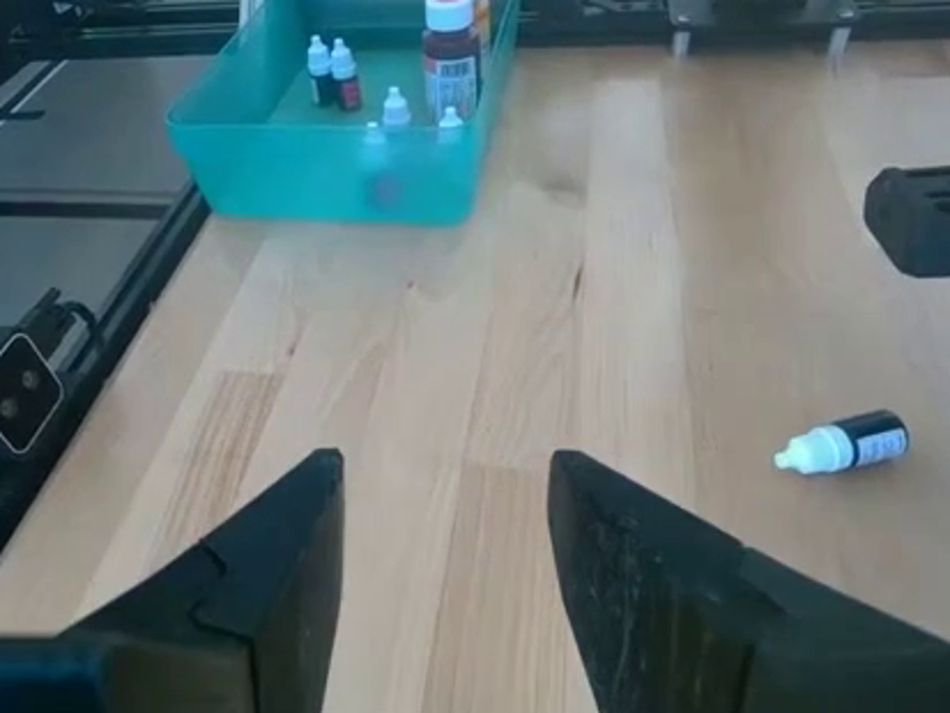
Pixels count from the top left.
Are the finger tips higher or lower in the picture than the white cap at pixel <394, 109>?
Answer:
lower
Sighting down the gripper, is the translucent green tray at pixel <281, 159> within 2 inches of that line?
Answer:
no
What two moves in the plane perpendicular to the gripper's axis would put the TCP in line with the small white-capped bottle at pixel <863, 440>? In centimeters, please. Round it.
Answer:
right 17 centimeters, down 7 centimeters
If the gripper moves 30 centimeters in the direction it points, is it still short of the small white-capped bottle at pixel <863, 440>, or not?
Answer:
no
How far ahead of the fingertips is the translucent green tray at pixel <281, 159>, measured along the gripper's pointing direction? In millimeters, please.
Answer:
346 millimeters
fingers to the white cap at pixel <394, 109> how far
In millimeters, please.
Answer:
396 millimeters
